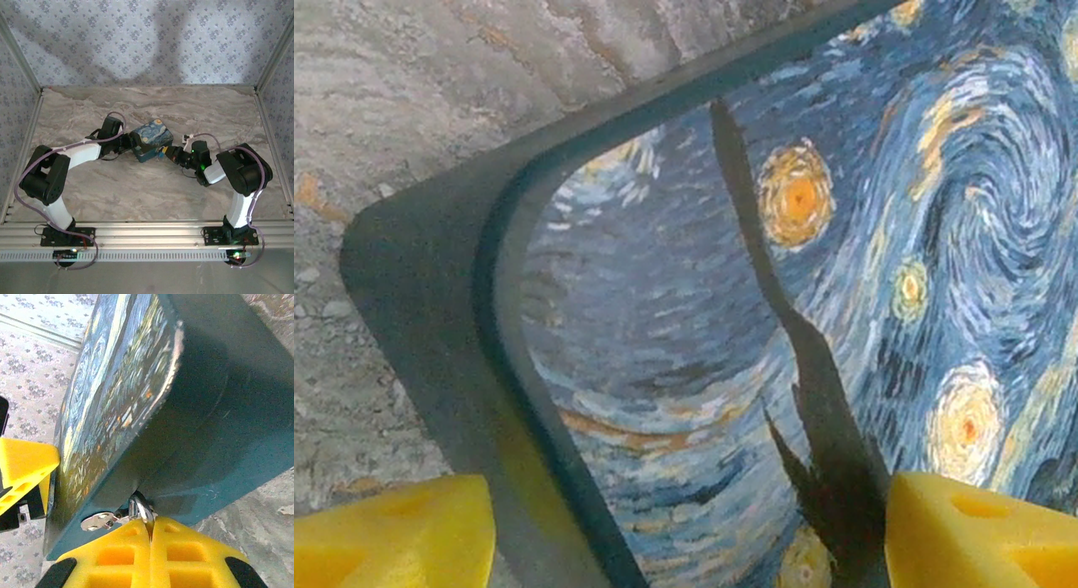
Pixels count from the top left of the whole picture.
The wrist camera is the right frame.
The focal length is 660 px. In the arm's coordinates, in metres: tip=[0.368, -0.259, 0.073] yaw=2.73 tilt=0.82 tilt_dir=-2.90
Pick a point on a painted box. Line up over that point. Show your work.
Painted box: at (888, 247)
Going straight down, the gripper lands at: (678, 508)
Gap right in the image: about 0.020 m
Gap up in the image: about 0.036 m
Image right, in the arm's axes = (cos(yaw), sin(yaw)) = (cos(2.73), sin(2.73)) = (-0.916, 0.400)
Image up, in the arm's axes = (-sin(yaw), cos(yaw)) = (-0.400, -0.916)
Move = gap right * image right + gap up * image up = 0.020 * (-0.916, 0.400) + 0.036 * (-0.400, -0.916) = (-0.033, -0.025) m
Goal = tip + move = (0.368, -0.259) + (-0.033, -0.025) = (0.335, -0.284) m
Distance to move = sqrt((-0.033)^2 + (-0.025)^2) = 0.041 m
Lined up before the move (within 0.02 m)? 0.041 >= 0.02, so no
